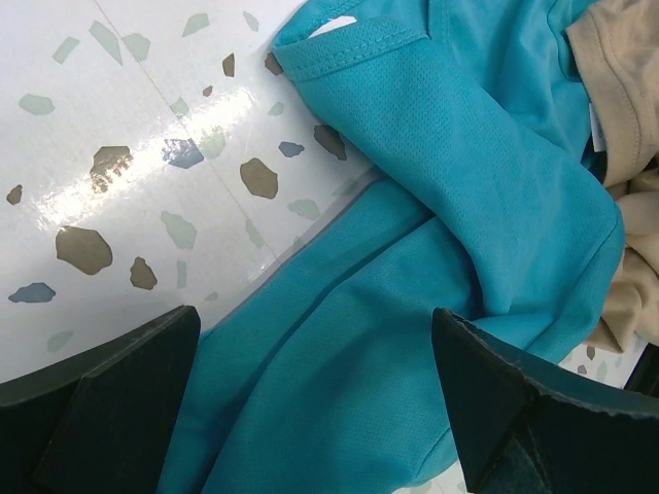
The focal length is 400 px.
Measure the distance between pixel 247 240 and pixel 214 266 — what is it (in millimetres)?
17

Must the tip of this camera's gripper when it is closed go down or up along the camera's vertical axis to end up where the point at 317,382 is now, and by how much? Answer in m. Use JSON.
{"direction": "down", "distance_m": 0.027}

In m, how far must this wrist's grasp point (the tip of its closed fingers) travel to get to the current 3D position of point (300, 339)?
0.02

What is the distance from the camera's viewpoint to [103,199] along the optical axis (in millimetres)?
141

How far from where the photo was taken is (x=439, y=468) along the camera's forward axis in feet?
0.59

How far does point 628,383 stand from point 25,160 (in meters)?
0.43

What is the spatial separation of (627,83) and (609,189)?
63 millimetres

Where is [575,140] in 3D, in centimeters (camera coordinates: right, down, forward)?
(13.9, -6.4, 23.0)

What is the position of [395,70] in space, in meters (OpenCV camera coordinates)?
(0.023, -0.070, 0.156)

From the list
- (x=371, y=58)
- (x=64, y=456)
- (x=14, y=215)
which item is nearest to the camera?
(x=64, y=456)

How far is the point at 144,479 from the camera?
0.347ft

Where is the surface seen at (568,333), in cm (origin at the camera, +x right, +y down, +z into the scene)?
(11.0, 4.0, 18.9)

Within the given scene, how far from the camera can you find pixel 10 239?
5.05 inches

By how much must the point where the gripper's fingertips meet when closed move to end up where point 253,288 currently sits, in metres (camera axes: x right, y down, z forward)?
(-0.027, -0.008, 0.022)

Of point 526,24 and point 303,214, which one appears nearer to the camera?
point 303,214

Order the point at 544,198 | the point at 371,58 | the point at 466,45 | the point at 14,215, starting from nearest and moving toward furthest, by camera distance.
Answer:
the point at 14,215 < the point at 371,58 < the point at 544,198 < the point at 466,45

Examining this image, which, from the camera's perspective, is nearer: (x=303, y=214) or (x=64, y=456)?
(x=64, y=456)

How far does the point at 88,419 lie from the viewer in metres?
0.08

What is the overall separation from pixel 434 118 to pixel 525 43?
12.2cm

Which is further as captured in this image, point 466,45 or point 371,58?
point 466,45

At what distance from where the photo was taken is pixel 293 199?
17.9 cm

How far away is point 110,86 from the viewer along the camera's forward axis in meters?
0.14

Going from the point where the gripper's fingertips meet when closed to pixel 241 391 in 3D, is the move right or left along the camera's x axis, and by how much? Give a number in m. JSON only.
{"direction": "left", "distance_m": 0.029}

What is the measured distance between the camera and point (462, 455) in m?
0.11

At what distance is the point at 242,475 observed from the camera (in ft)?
0.47

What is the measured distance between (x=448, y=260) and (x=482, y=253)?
1.6cm

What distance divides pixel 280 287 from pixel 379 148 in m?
0.07
